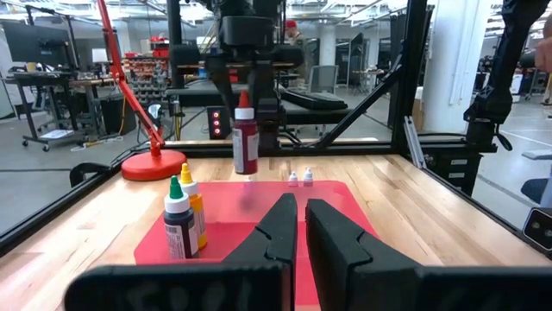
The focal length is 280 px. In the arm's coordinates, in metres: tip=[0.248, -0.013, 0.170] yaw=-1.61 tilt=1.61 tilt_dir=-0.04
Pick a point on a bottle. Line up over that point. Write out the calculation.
Bottle: pixel (244, 142)
Where the gripper would land: below the picture
Gap right in the picture ≈ -0.061 m
Gap up in the picture ≈ 0.295 m
Picture right, in the arm's axes = (cos(yaw), sin(yaw)) = (cos(-1.61), sin(-1.61)) = (-0.039, -0.999)
Picture up, in the arm's axes = (-sin(yaw), cos(yaw)) = (0.999, -0.039)
Move = gap right × picture right + gap up × picture up = -0.061 × (-0.039, -0.999) + 0.295 × (0.999, -0.039) = (0.297, 0.049) m
Goal = tip + move = (0.248, -0.013) + (0.297, 0.049) = (0.545, 0.036) m
Length of the move = √(0.297² + 0.049²) = 0.301 m
Lined up already (within 0.02 m)? 0.301 ≥ 0.02, so no
